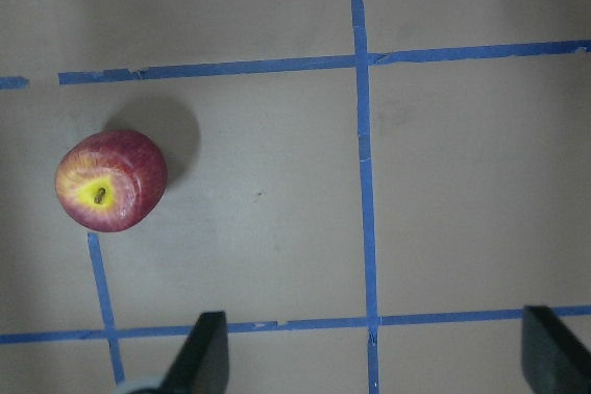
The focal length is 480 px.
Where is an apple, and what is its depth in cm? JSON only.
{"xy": [112, 176], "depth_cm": 35.2}
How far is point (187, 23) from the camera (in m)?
0.39
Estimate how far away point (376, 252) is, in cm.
43.3
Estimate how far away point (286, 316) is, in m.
0.45
